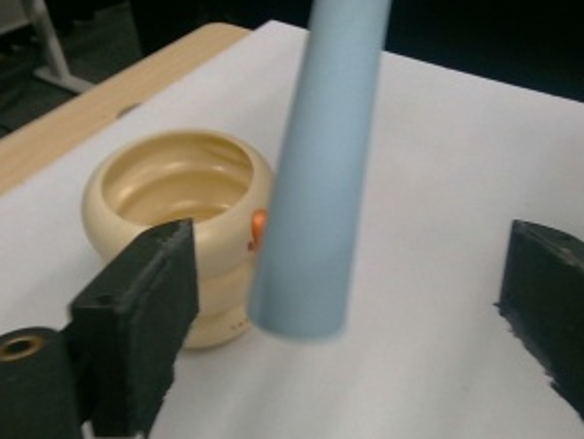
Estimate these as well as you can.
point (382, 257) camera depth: 32.5 centimeters.
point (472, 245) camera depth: 33.4 centimeters.
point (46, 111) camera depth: 161.8 centimeters.
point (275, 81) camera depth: 50.0 centimeters.
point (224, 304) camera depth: 24.3 centimeters.
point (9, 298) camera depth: 29.5 centimeters.
